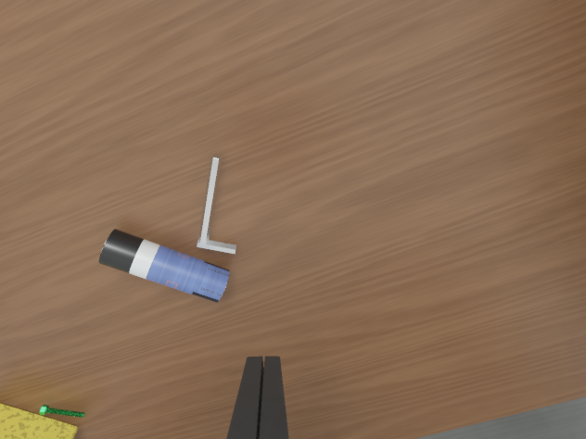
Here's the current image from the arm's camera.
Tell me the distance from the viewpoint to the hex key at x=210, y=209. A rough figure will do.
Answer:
Close to 21 cm.
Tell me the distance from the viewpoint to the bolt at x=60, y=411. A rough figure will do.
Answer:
Close to 30 cm.
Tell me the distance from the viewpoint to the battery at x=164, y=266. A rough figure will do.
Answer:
Close to 21 cm.
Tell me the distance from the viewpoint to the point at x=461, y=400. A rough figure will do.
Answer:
Close to 31 cm.
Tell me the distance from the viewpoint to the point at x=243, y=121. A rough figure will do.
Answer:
Close to 19 cm.
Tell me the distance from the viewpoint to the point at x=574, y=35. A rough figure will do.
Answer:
Close to 18 cm.
